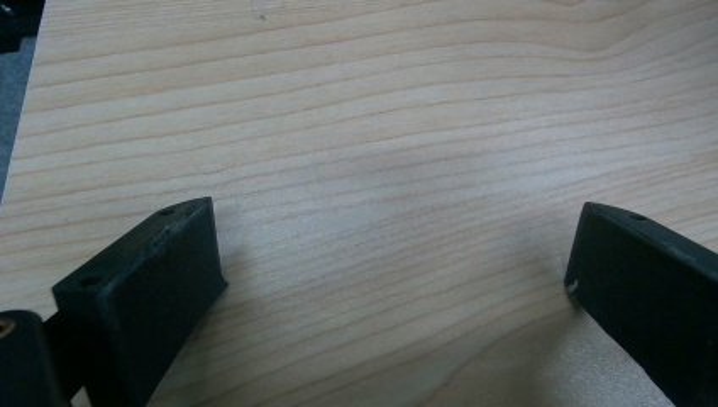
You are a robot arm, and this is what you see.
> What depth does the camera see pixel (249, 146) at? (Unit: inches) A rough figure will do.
5
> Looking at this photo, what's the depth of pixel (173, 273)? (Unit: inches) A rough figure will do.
3
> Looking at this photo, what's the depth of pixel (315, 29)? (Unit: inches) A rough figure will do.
5
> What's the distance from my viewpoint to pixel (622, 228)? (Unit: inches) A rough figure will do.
3
